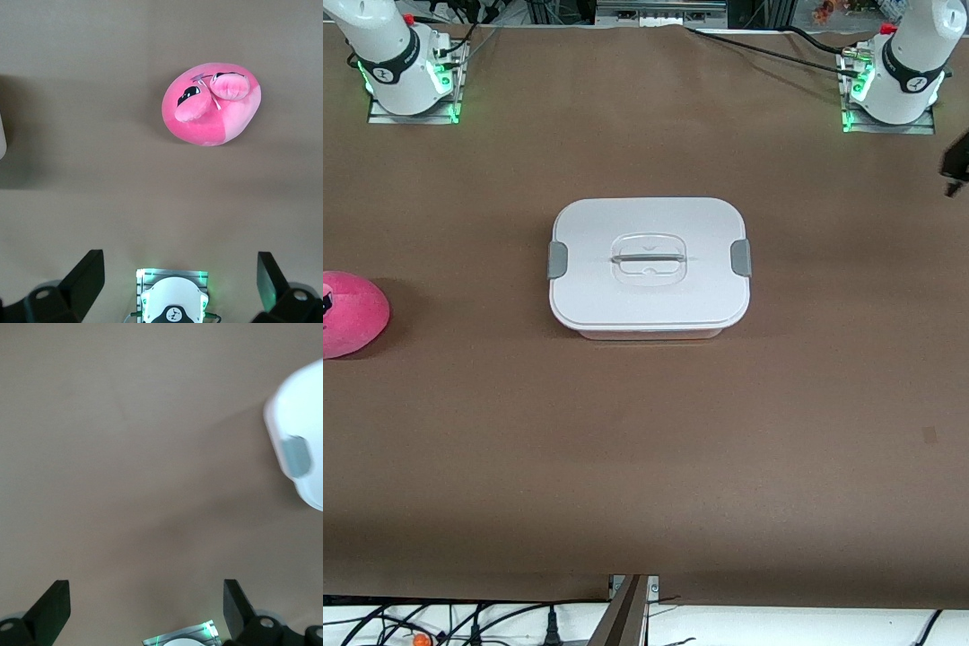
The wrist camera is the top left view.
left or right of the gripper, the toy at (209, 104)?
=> right
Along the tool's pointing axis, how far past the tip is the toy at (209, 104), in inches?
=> 8.5 inches
